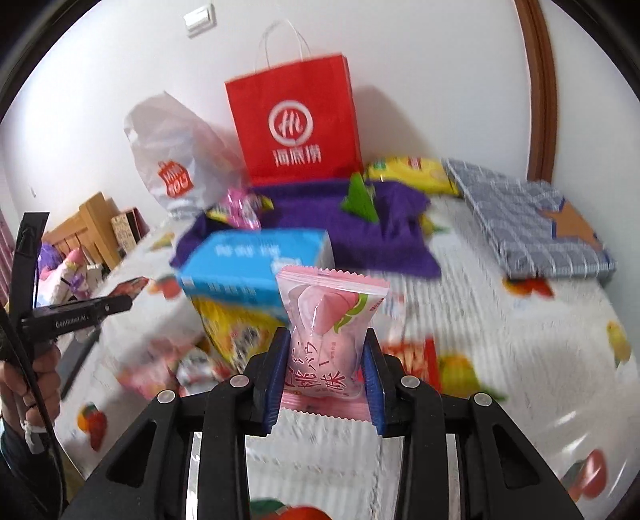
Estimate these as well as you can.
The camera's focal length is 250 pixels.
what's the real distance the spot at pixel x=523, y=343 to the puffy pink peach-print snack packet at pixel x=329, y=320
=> 20 cm
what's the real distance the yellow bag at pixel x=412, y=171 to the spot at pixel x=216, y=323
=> 41 cm
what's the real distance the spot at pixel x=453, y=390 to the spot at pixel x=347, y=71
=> 47 cm
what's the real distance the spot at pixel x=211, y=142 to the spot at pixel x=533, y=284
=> 61 cm
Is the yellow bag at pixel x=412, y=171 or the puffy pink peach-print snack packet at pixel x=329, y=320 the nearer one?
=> The puffy pink peach-print snack packet
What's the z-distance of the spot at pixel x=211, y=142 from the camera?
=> 43 cm
